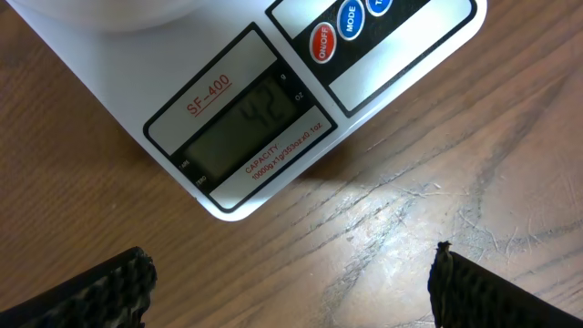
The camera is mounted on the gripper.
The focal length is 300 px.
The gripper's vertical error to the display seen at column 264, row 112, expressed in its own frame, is 3.6cm up.
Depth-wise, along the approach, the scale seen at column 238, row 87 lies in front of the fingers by 5.6cm.
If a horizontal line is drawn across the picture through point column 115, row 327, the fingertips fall above it.
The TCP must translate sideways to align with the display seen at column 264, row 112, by 1.2cm to the left.
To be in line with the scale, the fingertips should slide 2.3cm to the left.
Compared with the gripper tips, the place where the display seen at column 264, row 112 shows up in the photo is higher.
